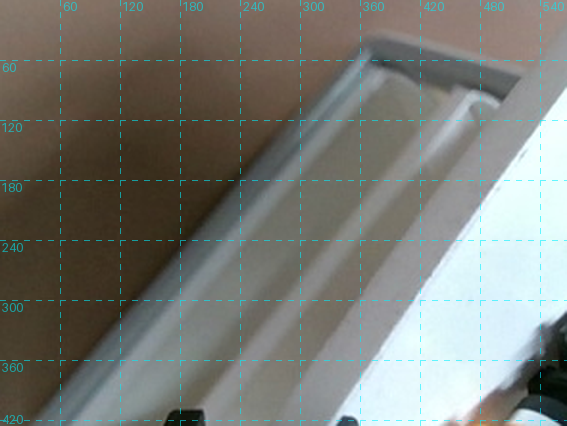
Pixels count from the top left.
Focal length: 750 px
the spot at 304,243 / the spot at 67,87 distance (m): 0.14
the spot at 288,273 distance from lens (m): 0.39
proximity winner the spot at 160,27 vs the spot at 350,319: spot at 350,319
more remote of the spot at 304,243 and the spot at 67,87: spot at 304,243
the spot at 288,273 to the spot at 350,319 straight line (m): 0.24
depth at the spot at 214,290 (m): 0.40
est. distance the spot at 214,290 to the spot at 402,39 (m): 0.17
